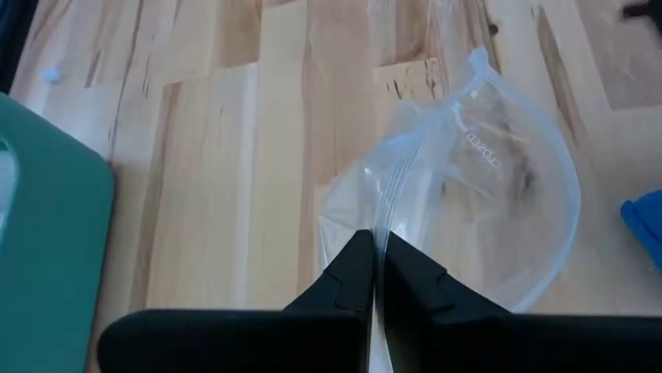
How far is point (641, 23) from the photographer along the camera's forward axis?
19.8cm

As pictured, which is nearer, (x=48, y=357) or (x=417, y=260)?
(x=417, y=260)

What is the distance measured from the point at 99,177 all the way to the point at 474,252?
0.255 m

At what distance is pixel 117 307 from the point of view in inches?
8.83

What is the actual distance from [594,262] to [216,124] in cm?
25.1

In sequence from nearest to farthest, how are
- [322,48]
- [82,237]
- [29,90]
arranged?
[82,237], [322,48], [29,90]

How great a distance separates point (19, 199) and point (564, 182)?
0.967 feet

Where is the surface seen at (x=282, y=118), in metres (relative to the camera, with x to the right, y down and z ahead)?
(-0.036, -0.051, 0.240)

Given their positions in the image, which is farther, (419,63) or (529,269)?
(419,63)

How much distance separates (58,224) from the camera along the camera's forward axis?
0.654ft

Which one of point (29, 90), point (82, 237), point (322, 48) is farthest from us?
point (29, 90)

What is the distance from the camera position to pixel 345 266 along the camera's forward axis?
0.077 metres

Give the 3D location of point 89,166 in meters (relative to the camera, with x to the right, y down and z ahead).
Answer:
(-0.171, -0.017, 0.232)

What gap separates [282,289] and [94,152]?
18.0 centimetres

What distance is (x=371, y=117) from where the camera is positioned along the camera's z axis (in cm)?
22.3

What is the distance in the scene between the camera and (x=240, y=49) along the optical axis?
272 mm

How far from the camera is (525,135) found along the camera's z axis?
0.193m

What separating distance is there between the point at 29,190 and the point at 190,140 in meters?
0.100

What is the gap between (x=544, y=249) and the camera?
174 millimetres

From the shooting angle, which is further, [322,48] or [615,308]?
[322,48]

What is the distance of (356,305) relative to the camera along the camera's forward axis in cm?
6.1

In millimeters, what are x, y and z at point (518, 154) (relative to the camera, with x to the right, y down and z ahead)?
(106, -20, 190)

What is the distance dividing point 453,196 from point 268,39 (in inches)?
7.44
